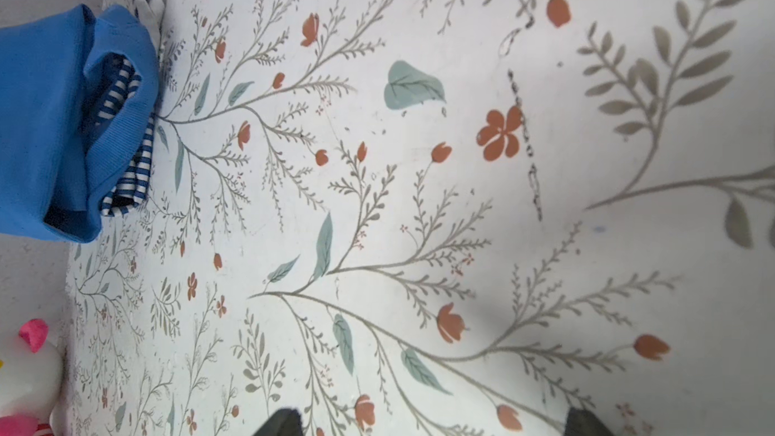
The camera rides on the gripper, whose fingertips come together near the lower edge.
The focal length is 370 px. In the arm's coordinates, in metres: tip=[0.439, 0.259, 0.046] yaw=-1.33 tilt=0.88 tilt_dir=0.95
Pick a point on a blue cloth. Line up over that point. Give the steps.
Blue cloth: at (1, 89)
Going straight down, the gripper lands at: (483, 405)
Gap right in the image: about -0.391 m
Gap up in the image: about 0.182 m
Image right, in the arm's axes = (cos(yaw), sin(yaw)) = (cos(-1.33), sin(-1.33)) = (0.238, -0.971)
Image up, in the arm's axes = (-sin(yaw), cos(yaw)) = (0.971, 0.238)
Move = gap right * image right + gap up * image up = -0.391 * (0.238, -0.971) + 0.182 * (0.971, 0.238) = (0.084, 0.423) m
Goal = tip + move = (0.439, 0.259) + (0.084, 0.423) = (0.523, 0.682) m
Length of the move = sqrt(0.084^2 + 0.423^2) = 0.431 m
Already lined up (within 0.02 m)? 0.431 >= 0.02, so no
